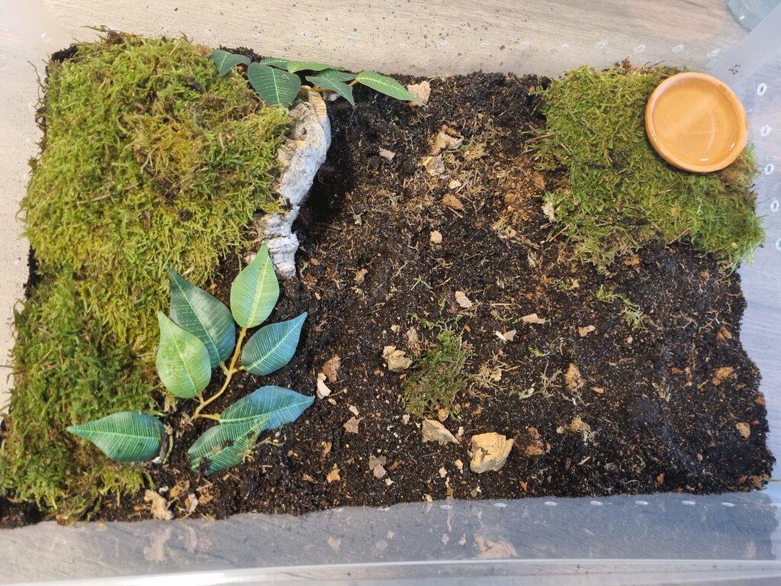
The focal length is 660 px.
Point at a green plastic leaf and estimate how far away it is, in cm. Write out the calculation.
Location: (203, 317)
Edges: (168, 270), (230, 355)
Apparent size = sqrt((230 - 168)**2 + (355 - 270)**2) = 105 px
Physical size ~ 7.6 cm
Distance = focal length * physical size / apparent size = 660 * 7.6 / 105 = 47.8 cm
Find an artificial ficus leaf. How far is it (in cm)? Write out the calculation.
Location: (123, 435)
Edges: (67, 429), (161, 440)
Apparent size = sqrt((161 - 67)**2 + (440 - 429)**2) = 95 px
Physical size ~ 6.5 cm
Distance = focal length * physical size / apparent size = 660 * 6.5 / 95 = 45.2 cm
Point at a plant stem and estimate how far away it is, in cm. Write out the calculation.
Location: (227, 378)
Edges: (203, 416), (246, 328)
Apparent size = sqrt((246 - 203)**2 + (416 - 328)**2) = 98 px
Physical size ~ 7.4 cm
Distance = focal length * physical size / apparent size = 660 * 7.4 / 98 = 49.8 cm
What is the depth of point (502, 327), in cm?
57.3
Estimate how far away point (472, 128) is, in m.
0.606
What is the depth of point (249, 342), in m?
0.493
